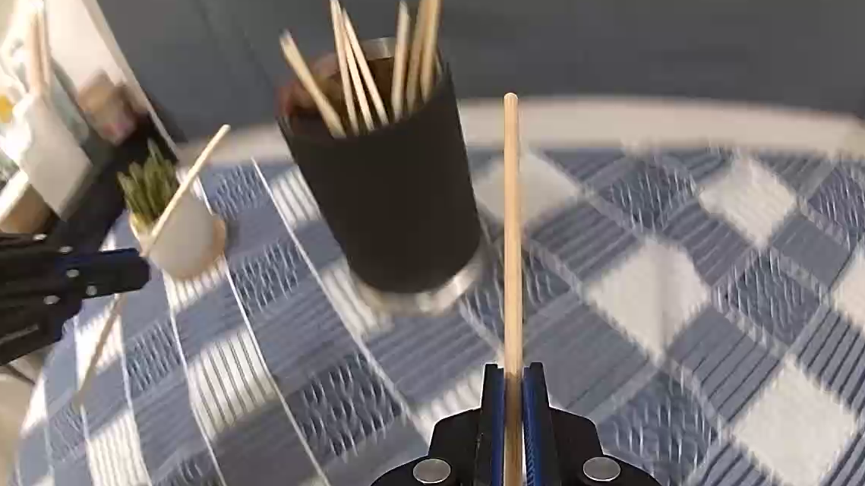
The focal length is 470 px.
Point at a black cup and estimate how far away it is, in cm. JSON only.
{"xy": [392, 192], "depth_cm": 25.9}
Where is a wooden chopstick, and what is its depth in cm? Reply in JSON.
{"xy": [291, 51], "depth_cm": 25.0}
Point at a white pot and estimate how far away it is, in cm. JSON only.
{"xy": [190, 243], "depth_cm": 36.4}
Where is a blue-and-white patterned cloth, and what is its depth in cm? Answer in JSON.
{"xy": [771, 326], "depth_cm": 30.4}
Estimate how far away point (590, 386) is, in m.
0.296
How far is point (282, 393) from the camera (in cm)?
30.9
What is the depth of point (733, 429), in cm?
26.5
